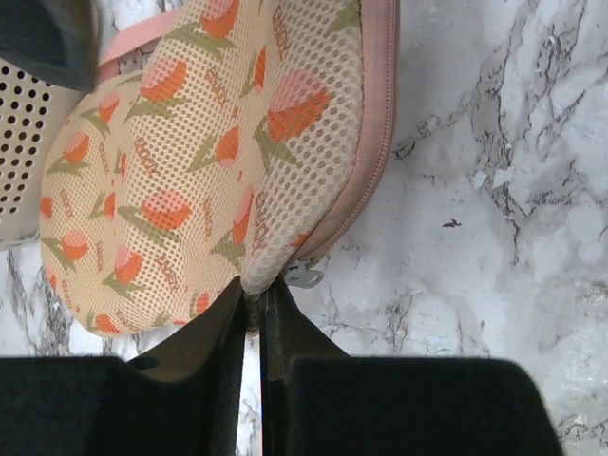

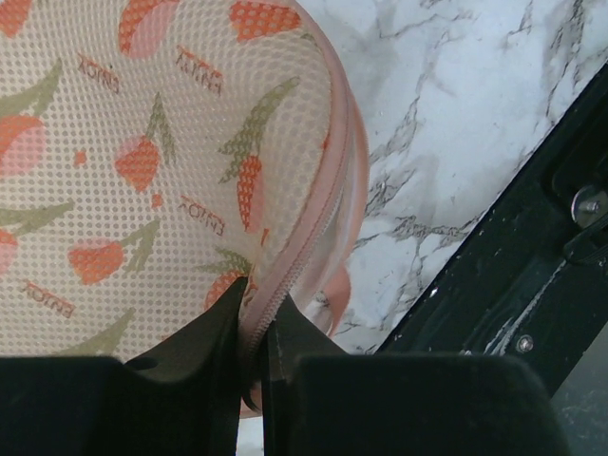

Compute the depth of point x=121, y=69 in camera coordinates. Approximately 15.1 cm
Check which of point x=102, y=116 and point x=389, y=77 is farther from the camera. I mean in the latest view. Point x=389, y=77
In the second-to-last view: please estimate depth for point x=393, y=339 Approximately 23.5 cm
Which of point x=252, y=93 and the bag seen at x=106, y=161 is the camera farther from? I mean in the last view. The bag seen at x=106, y=161
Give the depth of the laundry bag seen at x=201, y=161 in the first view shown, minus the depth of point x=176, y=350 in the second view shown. 12.5 cm
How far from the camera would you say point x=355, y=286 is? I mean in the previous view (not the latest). Approximately 24.2 cm
